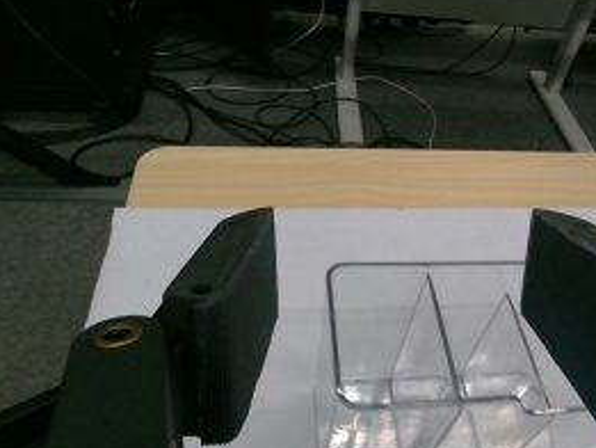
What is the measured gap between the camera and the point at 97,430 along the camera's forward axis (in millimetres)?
57

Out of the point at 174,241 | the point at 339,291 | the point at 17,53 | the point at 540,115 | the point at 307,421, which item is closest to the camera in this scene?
the point at 339,291

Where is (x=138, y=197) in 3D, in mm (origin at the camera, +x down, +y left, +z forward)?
(-20, 119, 400)

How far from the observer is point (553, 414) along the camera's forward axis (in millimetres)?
175

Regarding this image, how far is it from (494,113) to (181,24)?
3.831 ft

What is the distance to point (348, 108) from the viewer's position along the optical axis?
1533 mm

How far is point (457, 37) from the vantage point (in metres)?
1.97

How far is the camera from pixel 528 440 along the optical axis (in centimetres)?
19.3

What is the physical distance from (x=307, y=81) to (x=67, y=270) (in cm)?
94.9

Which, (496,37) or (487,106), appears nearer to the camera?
(487,106)

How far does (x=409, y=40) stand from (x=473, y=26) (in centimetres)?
36.6

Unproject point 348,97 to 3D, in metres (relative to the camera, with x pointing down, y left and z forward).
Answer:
(-0.398, -0.162, 1.566)

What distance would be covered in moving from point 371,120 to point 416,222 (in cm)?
122.5

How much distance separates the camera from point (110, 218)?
4.062 feet

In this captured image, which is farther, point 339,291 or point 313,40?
point 313,40

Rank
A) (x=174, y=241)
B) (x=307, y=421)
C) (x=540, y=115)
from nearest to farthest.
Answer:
(x=307, y=421)
(x=174, y=241)
(x=540, y=115)

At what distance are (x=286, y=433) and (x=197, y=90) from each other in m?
1.48

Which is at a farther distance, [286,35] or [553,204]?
[286,35]

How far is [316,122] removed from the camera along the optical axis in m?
1.52

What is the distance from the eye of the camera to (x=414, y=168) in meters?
0.43

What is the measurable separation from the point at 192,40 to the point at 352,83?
1.995 feet

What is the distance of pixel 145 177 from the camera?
0.41 meters

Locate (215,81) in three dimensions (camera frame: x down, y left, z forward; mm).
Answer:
(-453, 253, 1646)
